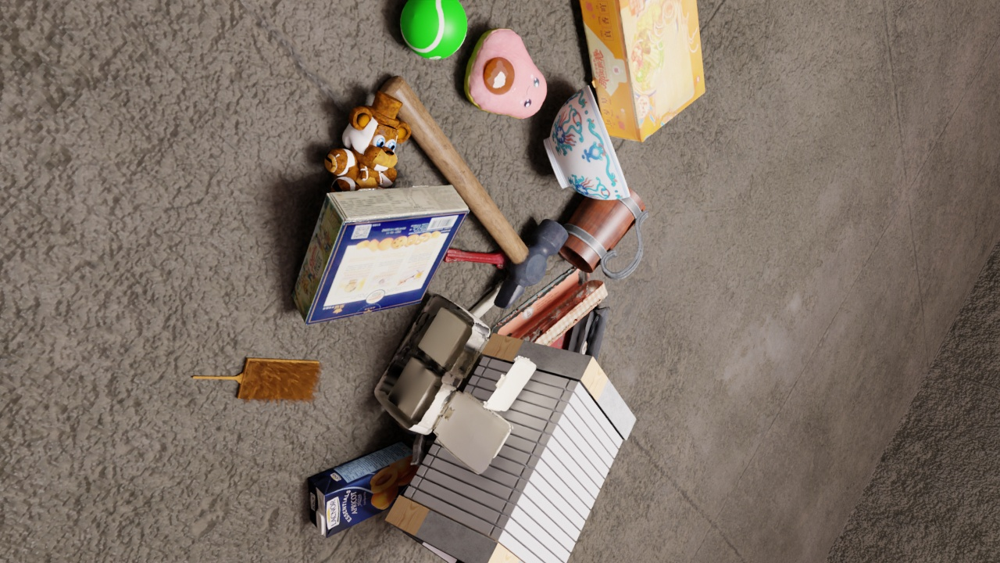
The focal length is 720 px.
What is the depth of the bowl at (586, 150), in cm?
88.3
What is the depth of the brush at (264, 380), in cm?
72.2
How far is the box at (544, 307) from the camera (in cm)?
97.7
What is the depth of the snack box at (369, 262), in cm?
71.8
